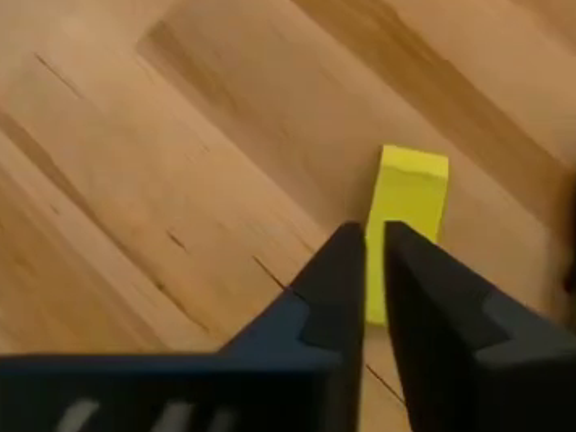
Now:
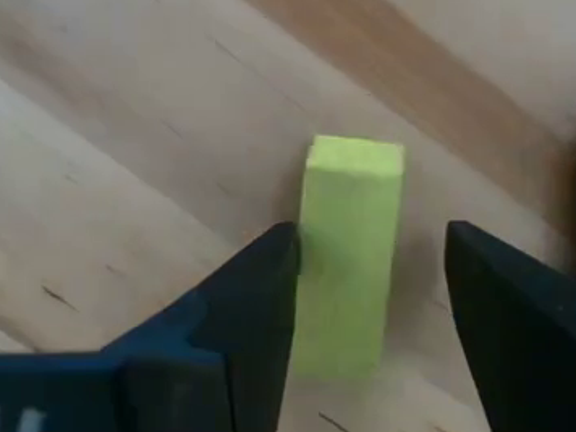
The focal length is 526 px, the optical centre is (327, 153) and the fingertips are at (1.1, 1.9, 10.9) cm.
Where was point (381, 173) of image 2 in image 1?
[432, 169]
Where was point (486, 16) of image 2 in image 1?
[514, 75]
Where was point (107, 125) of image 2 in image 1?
[236, 122]
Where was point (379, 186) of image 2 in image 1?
[430, 178]
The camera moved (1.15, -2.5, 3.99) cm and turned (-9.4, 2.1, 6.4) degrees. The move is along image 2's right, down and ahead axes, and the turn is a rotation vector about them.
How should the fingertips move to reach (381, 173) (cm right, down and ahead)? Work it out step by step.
Same point in image 1: (432, 169)
Lens distortion: small
With the camera's turn undone = (432, 169) rotated by (9.4, -2.1, -6.4) degrees = (409, 72)
Parallax in y = 72 − 173 = -101 px
Pixels from centre = 72 − 153 = -81 px
Depth = (focal length × move down − pixels from centre × move ahead) / parallax = (526 × (-2.5) − (-81) × 3.99) / (-101) = (-1315 − (-323.19)) / (-101) = -991.81 / (-101) = 9.8 cm
Right of the camera = (x − centre x) × depth / focal length = (381 − 327) × 9.8 / 526 = 1.0 cm
Down from the camera = (y − centre y) × depth / focal length = (173 − 153) × 9.8 / 526 = 0.4 cm
Offset = (right, down, depth) − fingertips = (1.0, 0.4, 9.8) − (1.1, 1.9, 10.9) = (-0.1, -1.5, -1.1) cm
Would closing now pinch that exact spot? maybe
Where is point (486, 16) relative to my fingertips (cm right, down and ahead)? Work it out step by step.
Same point in image 1: (514, 75)
Lens distortion: small
With the camera's turn undone = (514, 75) rotated by (9.4, -2.1, -6.4) degrees = (485, -35)
Parallax in y = -35 − 16 = -51 px
Pixels from centre = -35 − 153 = -188 px
Depth = (focal length × move down − pixels from centre × move ahead) / parallax = (526 × (-2.5) − (-188) × 3.99) / (-51) = (-1315 − (-750.12)) / (-51) = -564.88 / (-51) = 11.1 cm
Right of the camera = (x − centre x) × depth / focal length = (486 − 327) × 11.1 / 526 = 3.4 cm
Down from the camera = (y − centre y) × depth / focal length = (16 − 153) × 11.1 / 526 = -2.9 cm
Offset = (right, down, depth) − fingertips = (3.4, -2.9, 11.1) − (1.1, 1.9, 10.9) = (2.3, -4.8, 0.2) cm
Would closing now pinch that exact spot? no
